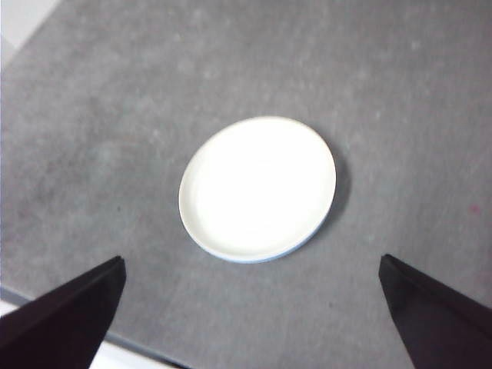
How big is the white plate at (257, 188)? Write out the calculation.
True size ≈ 20.0 cm
Edge pixels: (184, 226), (330, 153)
Size in the image = sqrt((330 - 184)^2 + (226 - 153)^2) = 163 px
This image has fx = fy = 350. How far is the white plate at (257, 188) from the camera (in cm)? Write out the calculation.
Distance = focal length * true size / size in the image = 350 * 20.0 / 163 = 42.9 cm
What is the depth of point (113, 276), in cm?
11.3
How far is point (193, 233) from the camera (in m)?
0.42
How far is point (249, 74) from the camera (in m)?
0.57
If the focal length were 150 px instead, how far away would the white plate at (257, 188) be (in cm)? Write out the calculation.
Distance = focal length * true size / size in the image = 150 * 20.0 / 163 = 18.4 cm
